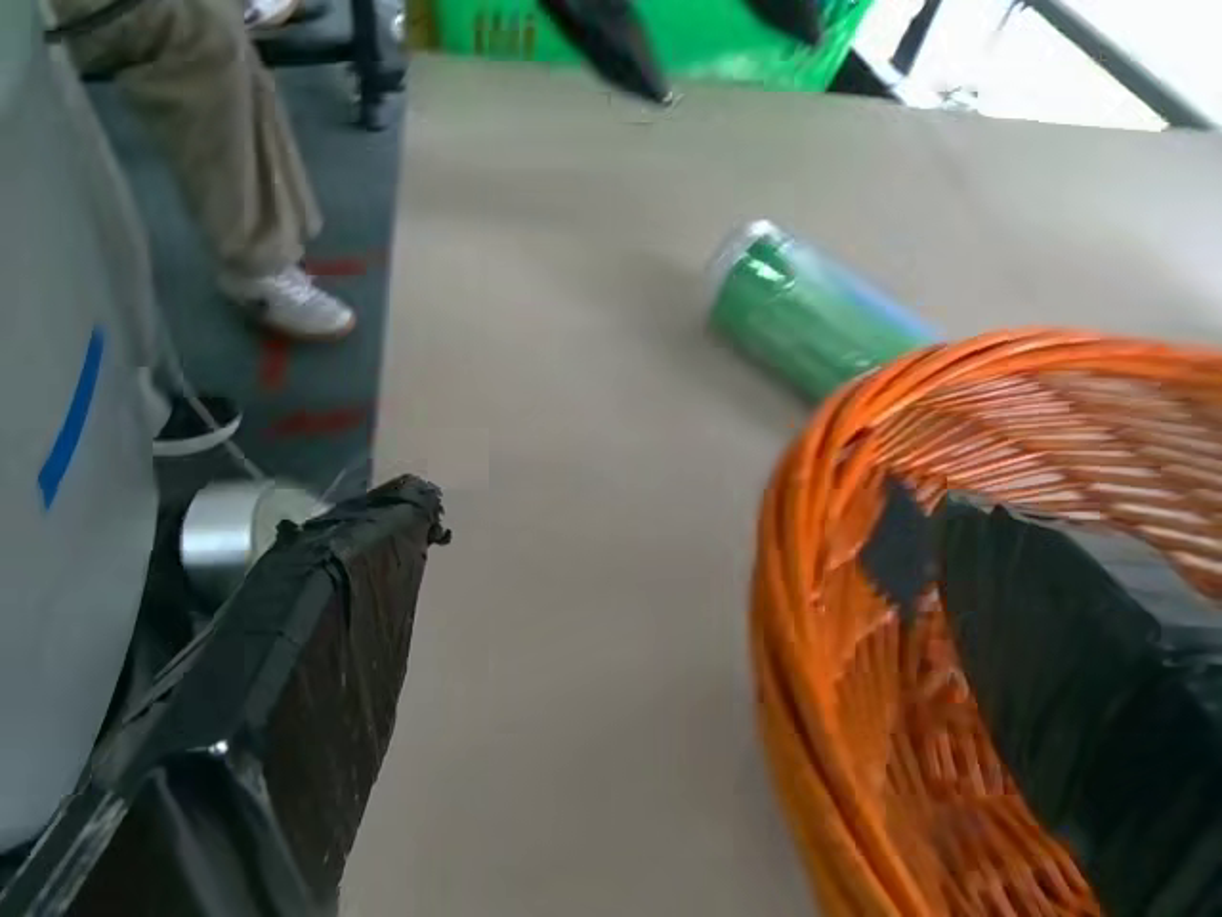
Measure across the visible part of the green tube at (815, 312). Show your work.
Physical size: about 5.3 cm
Edges: (775, 370), (846, 270)
Size in pixels = sqrt((846 - 775)^2 + (370 - 270)^2) = 123 px
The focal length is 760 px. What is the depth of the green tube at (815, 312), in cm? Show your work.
Depth = focal length * physical size / size in pixels = 760 * 5.3 / 123 = 32.7 cm
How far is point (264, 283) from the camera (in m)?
1.068
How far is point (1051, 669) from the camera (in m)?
0.077
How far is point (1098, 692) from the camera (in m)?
0.070
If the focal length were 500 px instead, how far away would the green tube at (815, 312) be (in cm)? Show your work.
Depth = focal length * physical size / size in pixels = 500 * 5.3 / 123 = 21.5 cm
